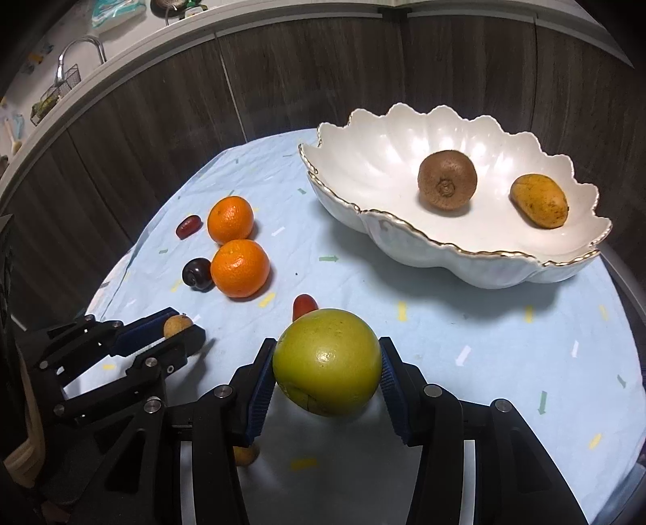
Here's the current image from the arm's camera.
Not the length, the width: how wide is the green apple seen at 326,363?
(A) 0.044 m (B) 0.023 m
A

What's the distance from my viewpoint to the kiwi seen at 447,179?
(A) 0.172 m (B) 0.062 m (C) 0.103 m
A

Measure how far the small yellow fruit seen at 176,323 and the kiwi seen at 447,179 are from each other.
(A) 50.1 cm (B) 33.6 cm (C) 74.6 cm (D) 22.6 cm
D

